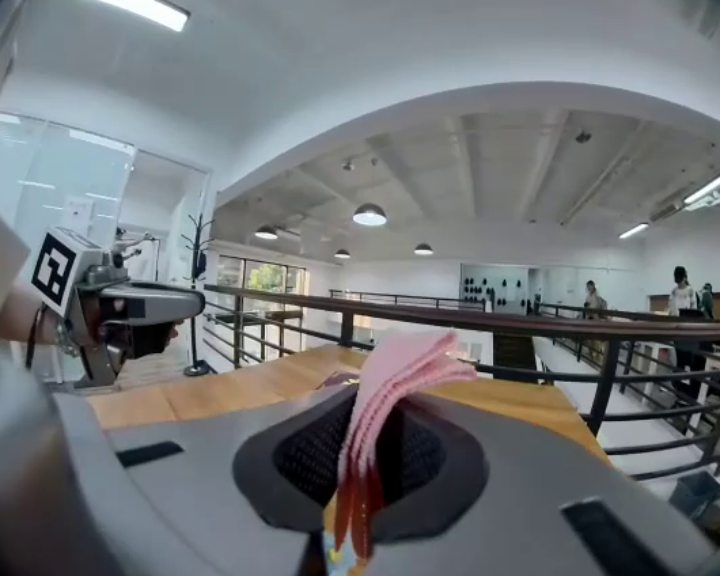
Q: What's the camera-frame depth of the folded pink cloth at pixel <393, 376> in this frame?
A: 7.8 cm.
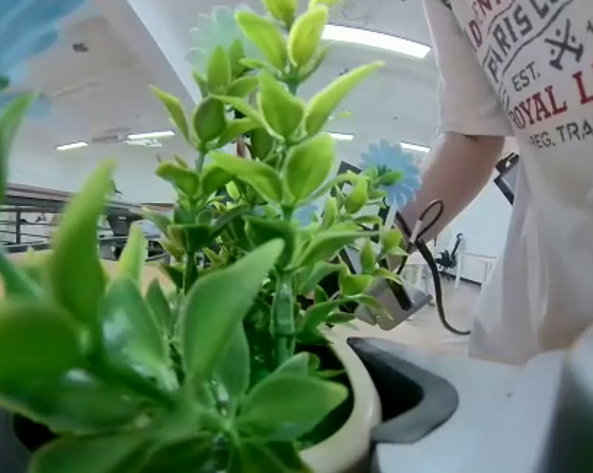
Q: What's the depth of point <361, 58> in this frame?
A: 259.6 cm.
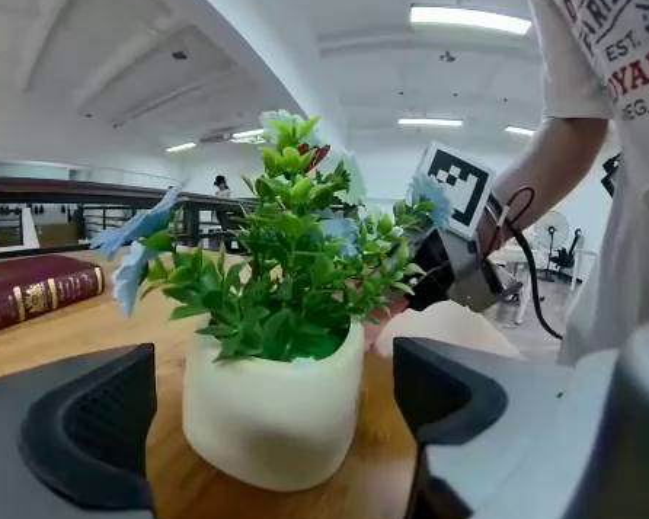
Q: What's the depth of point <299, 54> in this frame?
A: 182.1 cm.
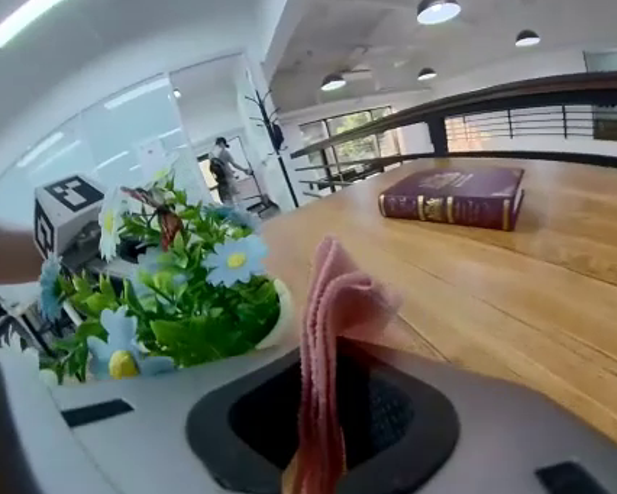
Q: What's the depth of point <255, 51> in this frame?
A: 190.3 cm.
